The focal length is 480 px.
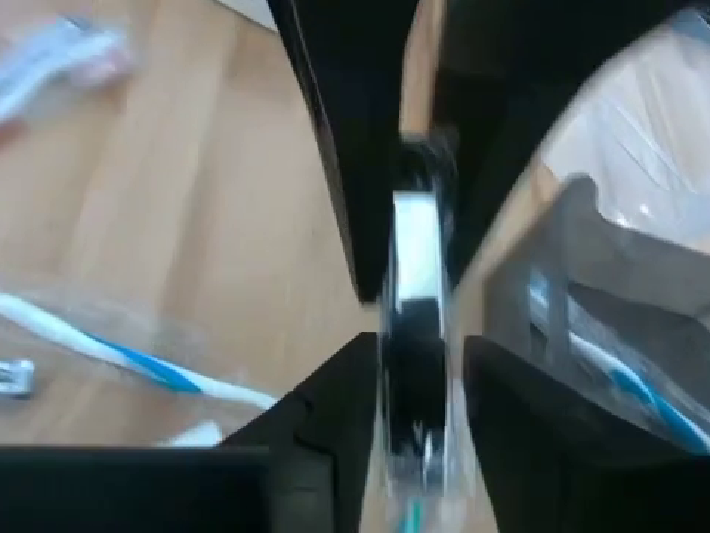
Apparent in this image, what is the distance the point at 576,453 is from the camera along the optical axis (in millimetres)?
56

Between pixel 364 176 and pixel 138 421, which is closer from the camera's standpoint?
pixel 364 176

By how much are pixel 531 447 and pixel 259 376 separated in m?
0.17

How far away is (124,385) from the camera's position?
0.21 m

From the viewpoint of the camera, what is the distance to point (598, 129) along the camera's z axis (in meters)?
0.37

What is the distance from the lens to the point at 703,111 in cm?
43.1

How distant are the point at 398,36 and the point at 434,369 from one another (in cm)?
6.1

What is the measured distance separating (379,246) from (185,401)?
0.488ft

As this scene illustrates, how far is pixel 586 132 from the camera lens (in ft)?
1.20

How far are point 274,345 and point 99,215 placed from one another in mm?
104

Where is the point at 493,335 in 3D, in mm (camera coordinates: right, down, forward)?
(74, 37, 254)

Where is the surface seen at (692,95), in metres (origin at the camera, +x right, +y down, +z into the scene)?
(0.324, -0.164, 0.439)

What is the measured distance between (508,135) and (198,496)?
3.19 inches

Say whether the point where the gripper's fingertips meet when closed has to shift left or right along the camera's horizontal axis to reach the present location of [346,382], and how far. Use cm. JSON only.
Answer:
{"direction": "left", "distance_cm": 1.8}

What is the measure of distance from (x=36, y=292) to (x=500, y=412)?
0.696 ft

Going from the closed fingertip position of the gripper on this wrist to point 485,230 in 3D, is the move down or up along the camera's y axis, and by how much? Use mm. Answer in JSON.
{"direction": "up", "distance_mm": 27}

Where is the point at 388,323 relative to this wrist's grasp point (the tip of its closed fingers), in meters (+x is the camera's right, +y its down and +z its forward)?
(-0.010, -0.007, -0.007)

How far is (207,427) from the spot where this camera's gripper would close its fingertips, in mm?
126

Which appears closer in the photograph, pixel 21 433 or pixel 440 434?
pixel 440 434

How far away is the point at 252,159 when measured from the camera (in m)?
0.27

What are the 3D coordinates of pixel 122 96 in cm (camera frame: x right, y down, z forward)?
(-12.6, -9.2, 26.9)

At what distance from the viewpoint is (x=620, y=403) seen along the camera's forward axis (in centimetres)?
26.4

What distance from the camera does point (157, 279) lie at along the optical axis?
231mm

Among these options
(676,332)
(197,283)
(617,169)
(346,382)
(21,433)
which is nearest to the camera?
(346,382)

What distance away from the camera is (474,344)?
9.6cm

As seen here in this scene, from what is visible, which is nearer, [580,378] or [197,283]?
[197,283]

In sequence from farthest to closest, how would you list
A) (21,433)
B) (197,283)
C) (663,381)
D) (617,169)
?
(617,169) → (663,381) → (197,283) → (21,433)
